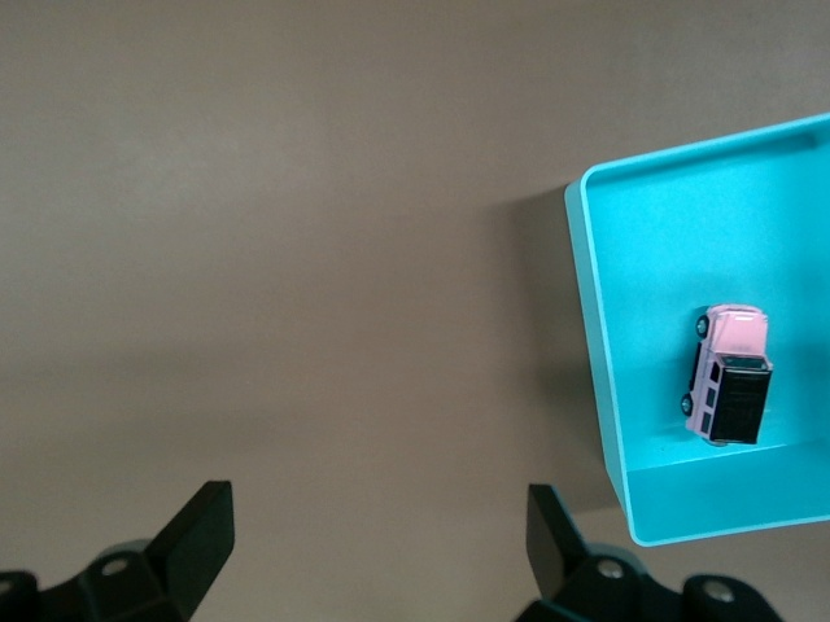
left or right to line up w/ the turquoise bin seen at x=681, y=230? -> The turquoise bin? right.
How much should the hand move up or down, in its own frame, to line up with the turquoise bin? -> Just 102 mm up.
Report fingertip-to-pink jeep toy range. -> Distance is 392 mm.
